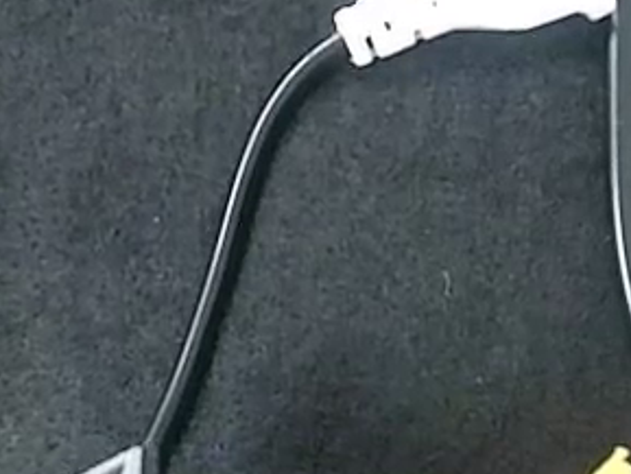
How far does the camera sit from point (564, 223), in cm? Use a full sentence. Relative to the camera, point (564, 223) sits at a depth of 15.9 centimetres.
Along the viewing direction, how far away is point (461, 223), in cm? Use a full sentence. Point (461, 223) lies at roughly 15.9 centimetres from the camera.
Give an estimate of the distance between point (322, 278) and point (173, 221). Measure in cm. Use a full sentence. The Euclidean distance from point (322, 278) to point (173, 221) measures 2.5 centimetres.
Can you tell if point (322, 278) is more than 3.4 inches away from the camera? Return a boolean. true
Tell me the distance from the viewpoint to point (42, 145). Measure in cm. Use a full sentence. The camera is separated from point (42, 145) by 16.0 centimetres.
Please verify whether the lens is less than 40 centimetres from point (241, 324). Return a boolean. true
